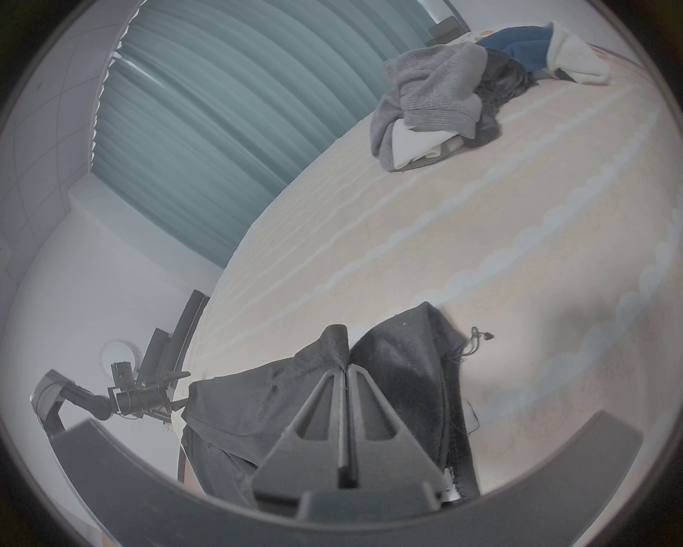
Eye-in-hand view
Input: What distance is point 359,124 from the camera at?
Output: 80.0 centimeters
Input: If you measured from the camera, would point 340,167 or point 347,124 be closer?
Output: point 340,167
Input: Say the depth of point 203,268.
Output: 212.4 centimeters
